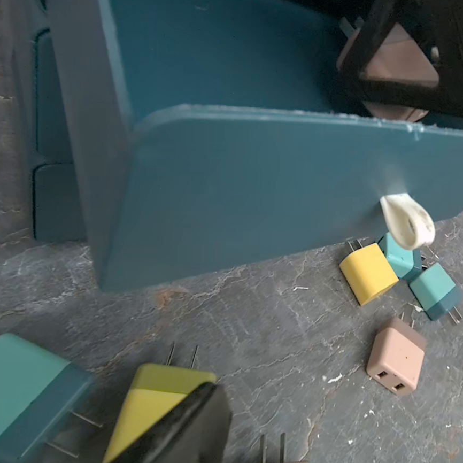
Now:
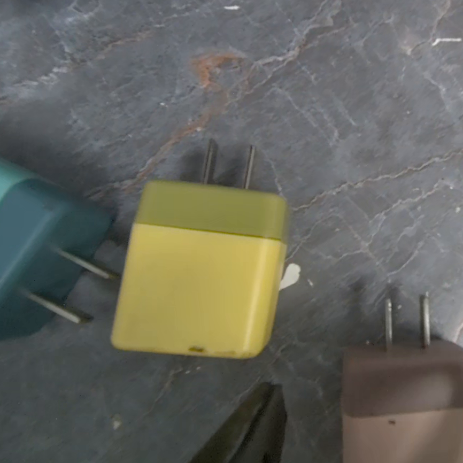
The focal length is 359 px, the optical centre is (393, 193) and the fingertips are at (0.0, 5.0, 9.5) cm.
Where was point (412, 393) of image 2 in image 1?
out of view
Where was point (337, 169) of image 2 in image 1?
[235, 360]
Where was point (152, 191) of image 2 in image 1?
[145, 369]
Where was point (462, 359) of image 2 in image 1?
out of view
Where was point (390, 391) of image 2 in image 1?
out of view
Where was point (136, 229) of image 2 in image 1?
[132, 392]
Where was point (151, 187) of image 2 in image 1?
[144, 367]
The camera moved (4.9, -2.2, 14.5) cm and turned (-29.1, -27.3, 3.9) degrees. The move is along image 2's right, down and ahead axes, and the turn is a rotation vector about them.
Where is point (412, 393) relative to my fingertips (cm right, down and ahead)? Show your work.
Match in image 1: out of view, so can't triangulate
Depth: about 10.7 cm
Right of the camera: about 0.6 cm
Down from the camera: about 5.6 cm
From the fingertips = (right, down, depth) - fingertips = (0.6, 5.6, 10.7) - (0.0, 5.0, 9.5) = (0.6, 0.6, 1.2) cm
Is that point where the fingertips would close? maybe
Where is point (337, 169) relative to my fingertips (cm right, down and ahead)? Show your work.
Match in image 1: (235, 360)
Lens distortion: small
Without the rotation = (235, 360) rotated by (29.1, 27.3, -3.9) degrees = (428, 163)
Shift in x = 428 - 337 = 91 px
Pixels from centre = 428 - 393 = 35 px
Depth = (focal length * move right - pixels from centre * move ahead) / shift = (359 * 4.9 - 35 * 14.5) / 91 = (1759.1 - 507.5) / 91 = 1251.6 / 91 = 13.8 cm
Right of the camera = (x - centre x) * depth / focal length = (337 - 393) * 13.8 / 359 = -2.2 cm
Down from the camera = (y - centre y) * depth / focal length = (169 - 193) * 13.8 / 359 = -0.9 cm
From the fingertips = (right, down, depth) - fingertips = (-2.2, -0.9, 13.8) - (0.0, 5.0, 9.5) = (-2.2, -5.9, 4.3) cm
Is that point where the fingertips would close? no
